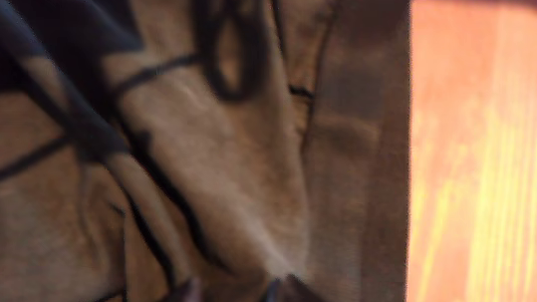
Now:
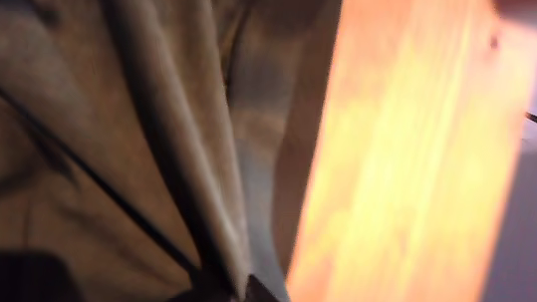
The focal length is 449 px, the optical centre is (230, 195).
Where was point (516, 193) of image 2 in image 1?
out of view
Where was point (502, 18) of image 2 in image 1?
out of view
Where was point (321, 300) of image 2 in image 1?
out of view
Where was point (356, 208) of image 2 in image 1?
[470, 298]
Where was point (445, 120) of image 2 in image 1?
out of view
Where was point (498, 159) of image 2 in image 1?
out of view
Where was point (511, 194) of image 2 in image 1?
out of view
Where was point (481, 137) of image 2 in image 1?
out of view
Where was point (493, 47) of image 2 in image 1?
out of view
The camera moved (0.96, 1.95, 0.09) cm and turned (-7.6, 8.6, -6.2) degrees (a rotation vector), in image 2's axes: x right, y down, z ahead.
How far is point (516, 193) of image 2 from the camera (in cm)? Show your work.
In image 1: out of view, so can't triangulate
Depth ≈ 24.1 cm
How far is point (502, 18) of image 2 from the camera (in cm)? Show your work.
In image 1: out of view, so can't triangulate
Depth ≈ 23.3 cm
